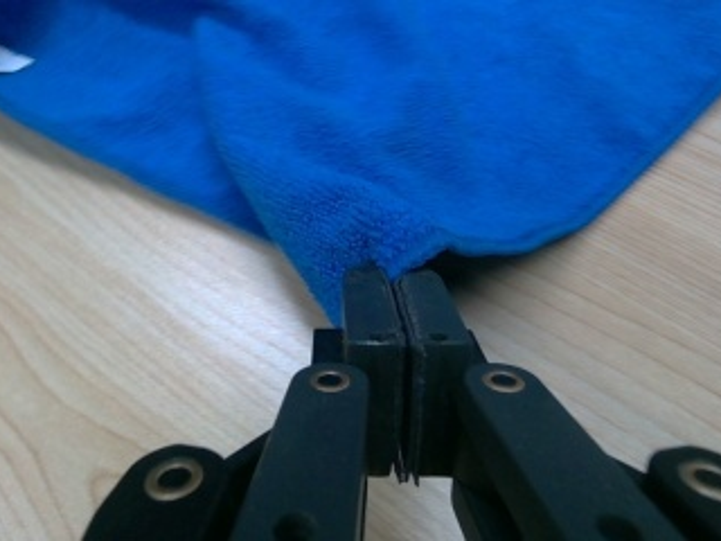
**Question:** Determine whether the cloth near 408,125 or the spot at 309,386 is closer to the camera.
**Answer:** The spot at 309,386

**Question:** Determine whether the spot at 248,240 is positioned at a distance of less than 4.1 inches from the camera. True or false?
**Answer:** False

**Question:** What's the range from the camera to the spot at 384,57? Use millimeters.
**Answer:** 202 millimeters

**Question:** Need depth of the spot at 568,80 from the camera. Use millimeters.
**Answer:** 199 millimeters

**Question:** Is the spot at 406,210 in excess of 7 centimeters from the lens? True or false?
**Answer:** True

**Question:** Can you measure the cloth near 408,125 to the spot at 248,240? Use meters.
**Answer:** 0.071 meters

